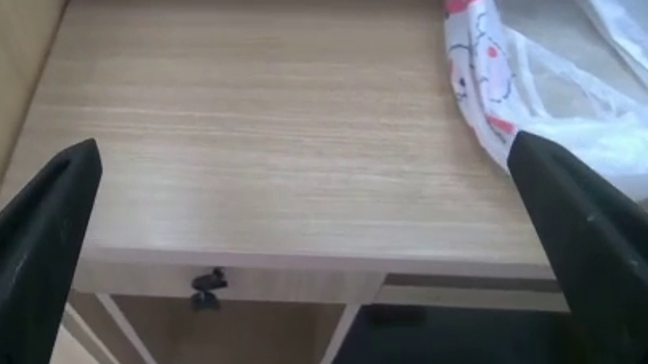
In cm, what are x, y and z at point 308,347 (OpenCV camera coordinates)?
(-2.8, 28.8, 92.8)

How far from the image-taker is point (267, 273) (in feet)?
1.44

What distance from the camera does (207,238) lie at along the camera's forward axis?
382 mm

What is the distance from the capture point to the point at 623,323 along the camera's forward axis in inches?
3.81

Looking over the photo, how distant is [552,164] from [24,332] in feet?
0.36

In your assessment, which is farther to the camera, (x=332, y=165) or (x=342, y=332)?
(x=342, y=332)

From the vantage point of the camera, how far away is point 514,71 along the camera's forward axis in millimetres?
513

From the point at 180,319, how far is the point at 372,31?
623mm

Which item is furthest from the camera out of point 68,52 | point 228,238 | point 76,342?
point 76,342

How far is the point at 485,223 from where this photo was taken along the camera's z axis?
422 mm

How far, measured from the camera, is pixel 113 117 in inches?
16.84

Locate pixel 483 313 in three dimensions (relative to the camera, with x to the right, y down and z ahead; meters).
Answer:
(0.320, 0.268, 1.130)

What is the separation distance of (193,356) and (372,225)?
0.60m

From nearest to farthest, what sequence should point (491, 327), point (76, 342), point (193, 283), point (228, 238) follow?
1. point (228, 238)
2. point (193, 283)
3. point (76, 342)
4. point (491, 327)

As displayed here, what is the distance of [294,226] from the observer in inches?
15.63

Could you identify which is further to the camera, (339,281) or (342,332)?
(342,332)

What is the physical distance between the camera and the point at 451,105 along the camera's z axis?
48.3 centimetres

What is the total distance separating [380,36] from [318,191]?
19.3cm

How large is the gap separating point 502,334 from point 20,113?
0.99m

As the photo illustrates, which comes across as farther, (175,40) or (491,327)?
(491,327)

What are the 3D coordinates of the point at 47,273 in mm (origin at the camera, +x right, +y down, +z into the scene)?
(-51, 17, 93)

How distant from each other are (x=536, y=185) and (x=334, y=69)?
0.38 meters

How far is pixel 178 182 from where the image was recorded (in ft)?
1.33
